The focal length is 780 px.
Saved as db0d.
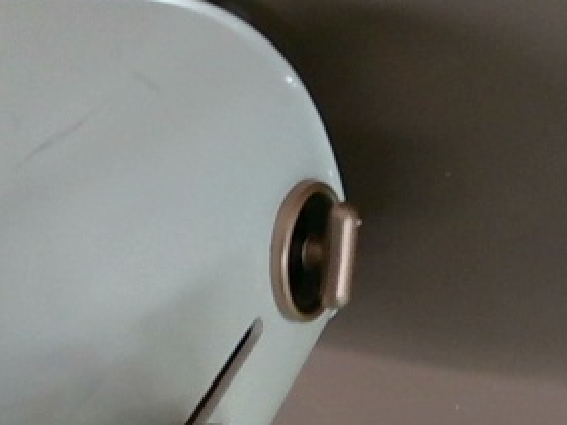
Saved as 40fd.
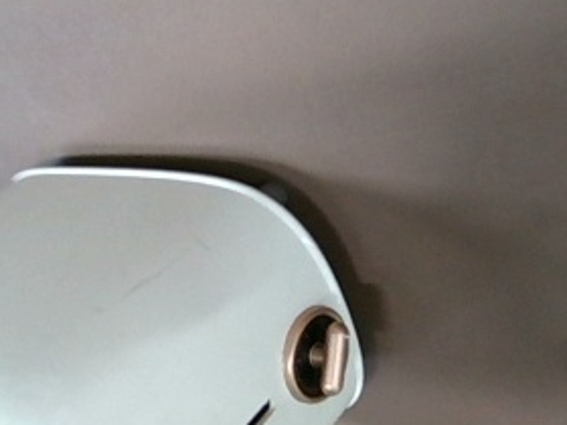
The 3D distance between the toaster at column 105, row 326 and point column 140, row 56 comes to 13.2 cm.
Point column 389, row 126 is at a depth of 28.9 cm.
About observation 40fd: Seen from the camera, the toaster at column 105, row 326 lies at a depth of 27.7 cm.
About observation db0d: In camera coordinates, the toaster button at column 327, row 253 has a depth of 21.6 cm.
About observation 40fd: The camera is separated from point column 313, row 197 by 33.5 cm.
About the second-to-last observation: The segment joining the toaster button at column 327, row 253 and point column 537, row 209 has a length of 6.7 cm.
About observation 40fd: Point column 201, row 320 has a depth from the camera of 28.6 cm.
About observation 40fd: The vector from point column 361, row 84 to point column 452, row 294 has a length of 9.6 cm.
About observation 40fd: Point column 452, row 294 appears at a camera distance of 31.8 cm.
